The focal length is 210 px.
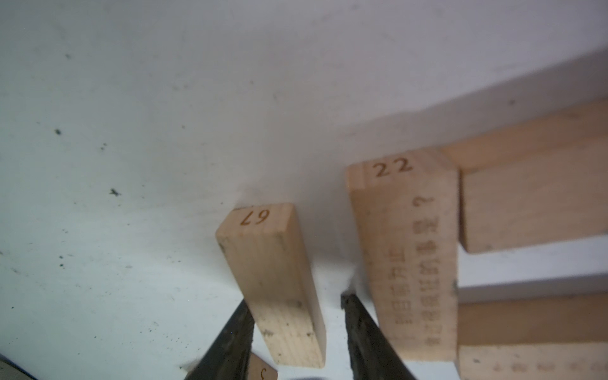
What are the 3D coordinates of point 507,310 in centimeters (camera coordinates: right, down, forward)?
(7.3, 4.1, 7.5)

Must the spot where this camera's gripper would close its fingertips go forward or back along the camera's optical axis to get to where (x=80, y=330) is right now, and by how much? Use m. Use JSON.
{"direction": "forward", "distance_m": 0.060}

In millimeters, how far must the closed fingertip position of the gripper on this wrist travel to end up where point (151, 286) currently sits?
79

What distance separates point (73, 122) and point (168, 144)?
33 millimetres

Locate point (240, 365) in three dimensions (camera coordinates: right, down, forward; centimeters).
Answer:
(-2.2, 6.0, 7.7)

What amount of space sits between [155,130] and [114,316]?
0.136m

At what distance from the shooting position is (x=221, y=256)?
0.088m

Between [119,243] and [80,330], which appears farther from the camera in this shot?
[80,330]

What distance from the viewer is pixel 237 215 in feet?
0.234

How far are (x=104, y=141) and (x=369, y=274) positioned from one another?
94 millimetres

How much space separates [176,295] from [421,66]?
0.134 metres

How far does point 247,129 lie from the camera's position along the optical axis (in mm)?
60

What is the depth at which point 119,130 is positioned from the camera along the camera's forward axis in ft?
0.223

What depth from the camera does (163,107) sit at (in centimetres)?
6.2

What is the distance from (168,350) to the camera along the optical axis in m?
0.144

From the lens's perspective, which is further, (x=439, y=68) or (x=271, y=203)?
(x=271, y=203)

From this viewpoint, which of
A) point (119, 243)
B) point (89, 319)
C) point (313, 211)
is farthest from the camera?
point (89, 319)

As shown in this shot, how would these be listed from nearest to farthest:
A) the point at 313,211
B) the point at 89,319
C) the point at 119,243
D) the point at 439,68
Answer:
1. the point at 439,68
2. the point at 313,211
3. the point at 119,243
4. the point at 89,319

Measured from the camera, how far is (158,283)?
10.6 cm

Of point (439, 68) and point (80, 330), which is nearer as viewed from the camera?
point (439, 68)

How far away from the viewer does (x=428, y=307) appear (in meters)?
0.062

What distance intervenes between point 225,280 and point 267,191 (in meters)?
0.052

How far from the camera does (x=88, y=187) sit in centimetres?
8.2

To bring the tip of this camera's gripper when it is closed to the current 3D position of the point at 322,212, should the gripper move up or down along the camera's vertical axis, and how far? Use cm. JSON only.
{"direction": "up", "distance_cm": 4.3}

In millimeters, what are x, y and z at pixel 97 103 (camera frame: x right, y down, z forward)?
(-62, -24, 65)

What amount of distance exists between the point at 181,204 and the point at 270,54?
0.058 meters

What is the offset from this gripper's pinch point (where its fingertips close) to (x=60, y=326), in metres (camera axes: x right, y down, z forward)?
(-0.181, 0.047, 0.063)
